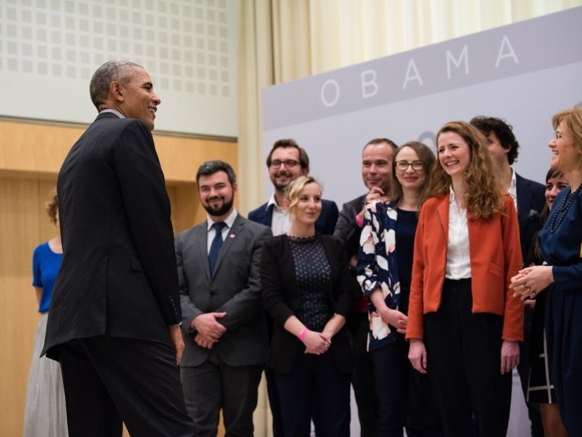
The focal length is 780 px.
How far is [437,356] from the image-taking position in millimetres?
3249

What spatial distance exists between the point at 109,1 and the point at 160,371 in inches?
182

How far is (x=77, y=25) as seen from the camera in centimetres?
620

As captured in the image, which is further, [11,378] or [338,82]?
[11,378]

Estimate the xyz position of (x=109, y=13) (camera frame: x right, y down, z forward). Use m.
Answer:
(-1.48, -1.67, 6.36)

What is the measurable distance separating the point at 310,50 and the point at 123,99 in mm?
4195

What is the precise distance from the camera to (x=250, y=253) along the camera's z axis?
13.8 ft

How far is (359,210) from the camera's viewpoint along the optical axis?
411cm

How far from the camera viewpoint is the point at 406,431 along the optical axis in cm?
388

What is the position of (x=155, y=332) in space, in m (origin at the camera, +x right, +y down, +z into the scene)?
(-0.43, 0.36, 2.48)

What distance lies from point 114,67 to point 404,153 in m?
1.54

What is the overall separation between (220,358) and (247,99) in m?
3.34

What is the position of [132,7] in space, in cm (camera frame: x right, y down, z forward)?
(-132, -176, 650)

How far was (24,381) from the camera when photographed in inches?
238

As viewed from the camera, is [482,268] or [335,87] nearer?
[482,268]

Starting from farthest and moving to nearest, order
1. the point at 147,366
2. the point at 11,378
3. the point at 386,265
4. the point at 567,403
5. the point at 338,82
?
the point at 11,378, the point at 338,82, the point at 386,265, the point at 567,403, the point at 147,366

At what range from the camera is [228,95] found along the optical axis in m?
6.98

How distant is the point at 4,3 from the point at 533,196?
13.8ft

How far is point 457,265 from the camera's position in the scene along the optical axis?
3.29 meters

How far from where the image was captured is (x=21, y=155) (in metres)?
5.81

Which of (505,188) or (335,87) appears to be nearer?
(505,188)

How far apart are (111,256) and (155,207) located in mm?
209

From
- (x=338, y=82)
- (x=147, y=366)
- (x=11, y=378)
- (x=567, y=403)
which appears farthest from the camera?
(x=11, y=378)
